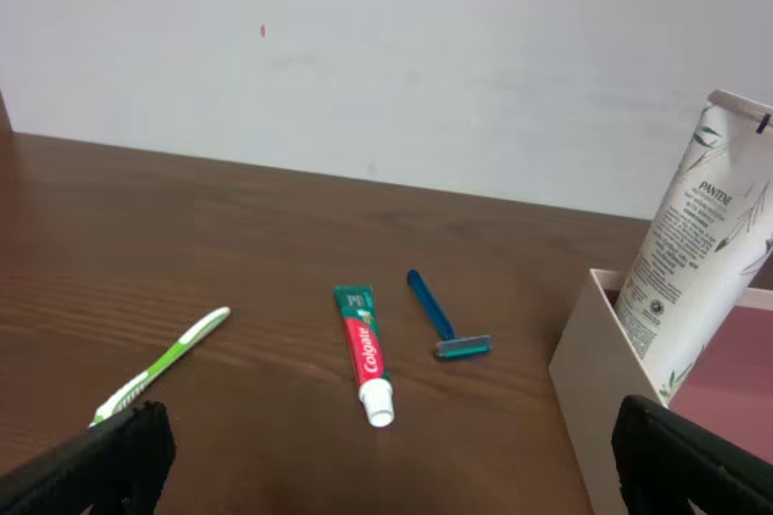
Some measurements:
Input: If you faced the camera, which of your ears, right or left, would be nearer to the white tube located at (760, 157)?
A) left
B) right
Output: A) left
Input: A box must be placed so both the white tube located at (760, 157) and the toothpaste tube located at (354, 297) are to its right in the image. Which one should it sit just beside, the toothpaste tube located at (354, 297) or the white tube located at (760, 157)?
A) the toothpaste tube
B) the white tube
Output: A) the toothpaste tube
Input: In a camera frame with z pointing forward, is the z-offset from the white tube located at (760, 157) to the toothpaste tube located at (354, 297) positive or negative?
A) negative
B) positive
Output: B) positive
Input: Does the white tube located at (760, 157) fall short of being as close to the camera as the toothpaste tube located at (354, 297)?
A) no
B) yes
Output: A) no
